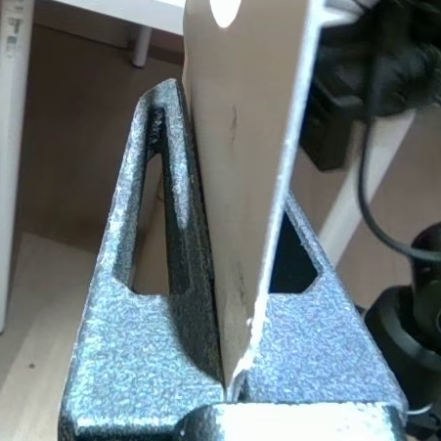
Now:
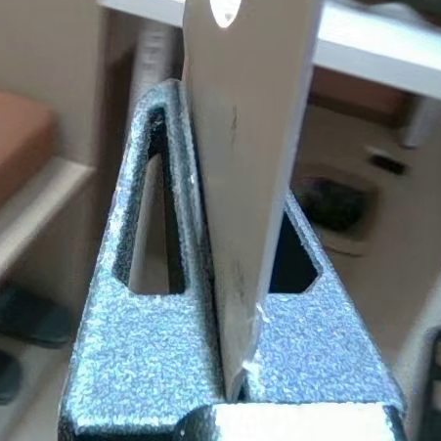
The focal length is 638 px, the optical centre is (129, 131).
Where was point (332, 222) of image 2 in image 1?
hidden
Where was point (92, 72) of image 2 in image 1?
out of view
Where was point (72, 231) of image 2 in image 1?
out of view
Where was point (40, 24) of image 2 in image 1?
out of view
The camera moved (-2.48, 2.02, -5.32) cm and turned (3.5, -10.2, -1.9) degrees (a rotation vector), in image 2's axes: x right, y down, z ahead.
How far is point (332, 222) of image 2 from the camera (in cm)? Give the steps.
In image 1: hidden, so can't triangulate
Depth by eye ≈ 118.3 cm
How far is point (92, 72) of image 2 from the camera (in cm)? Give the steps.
In image 1: out of view, so can't triangulate
Depth by eye ≈ 85.9 cm
